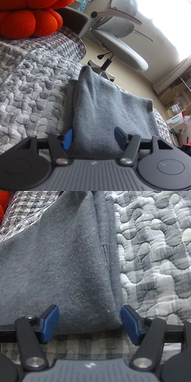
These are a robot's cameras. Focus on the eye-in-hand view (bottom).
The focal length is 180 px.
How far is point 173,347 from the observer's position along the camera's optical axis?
0.128 m

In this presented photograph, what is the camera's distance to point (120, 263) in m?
0.185

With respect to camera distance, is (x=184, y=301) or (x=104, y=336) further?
(x=104, y=336)

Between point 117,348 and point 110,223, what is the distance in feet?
0.449

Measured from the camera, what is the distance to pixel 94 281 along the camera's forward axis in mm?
161

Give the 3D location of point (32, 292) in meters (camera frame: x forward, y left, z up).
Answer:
(0.208, 0.074, -0.008)

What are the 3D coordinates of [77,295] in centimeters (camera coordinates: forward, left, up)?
(16.8, 1.6, -0.8)

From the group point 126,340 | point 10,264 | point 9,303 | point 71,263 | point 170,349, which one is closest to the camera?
point 170,349

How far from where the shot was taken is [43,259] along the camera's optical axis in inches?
8.70

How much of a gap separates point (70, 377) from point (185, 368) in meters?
0.038

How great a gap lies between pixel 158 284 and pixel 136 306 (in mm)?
28

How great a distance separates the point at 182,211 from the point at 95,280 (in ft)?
0.362

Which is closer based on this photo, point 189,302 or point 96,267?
point 189,302

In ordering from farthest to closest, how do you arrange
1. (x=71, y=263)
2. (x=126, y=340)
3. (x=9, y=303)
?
(x=9, y=303), (x=71, y=263), (x=126, y=340)

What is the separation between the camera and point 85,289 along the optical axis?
0.165 m

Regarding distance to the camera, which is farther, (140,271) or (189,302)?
(140,271)

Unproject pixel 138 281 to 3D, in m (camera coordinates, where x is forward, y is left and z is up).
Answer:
(0.167, -0.039, 0.004)

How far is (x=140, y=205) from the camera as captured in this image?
190 millimetres

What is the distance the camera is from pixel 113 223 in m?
0.202

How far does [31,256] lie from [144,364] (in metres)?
0.226

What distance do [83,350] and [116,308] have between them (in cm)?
5.6

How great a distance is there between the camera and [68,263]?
7.51 inches

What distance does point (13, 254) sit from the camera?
0.281 metres
